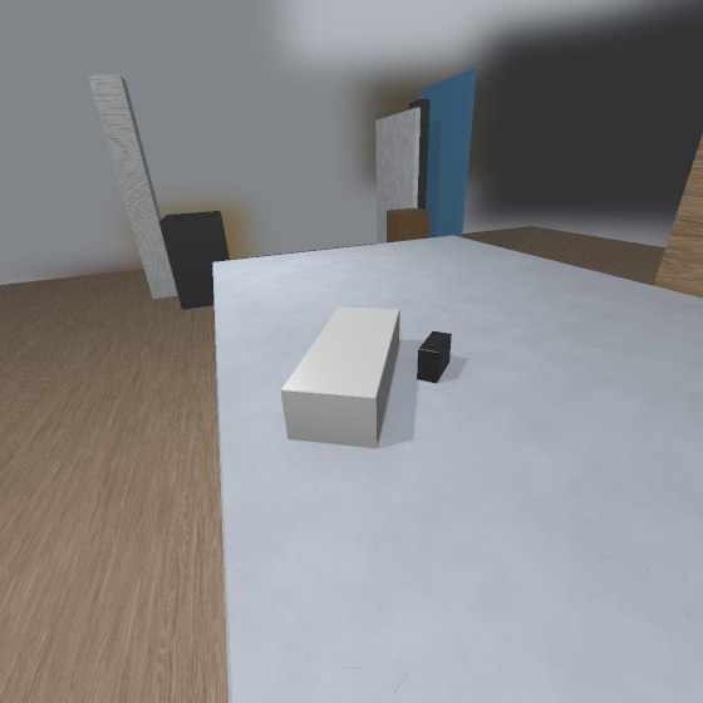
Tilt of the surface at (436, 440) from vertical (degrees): 90 deg
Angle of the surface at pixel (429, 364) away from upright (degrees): 0 deg
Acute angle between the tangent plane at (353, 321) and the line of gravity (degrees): 90 deg
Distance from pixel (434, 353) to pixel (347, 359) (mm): 103 mm
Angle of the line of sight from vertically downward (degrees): 64 deg
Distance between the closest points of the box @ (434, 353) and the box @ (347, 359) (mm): 28 mm
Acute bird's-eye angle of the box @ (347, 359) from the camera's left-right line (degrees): 78 deg
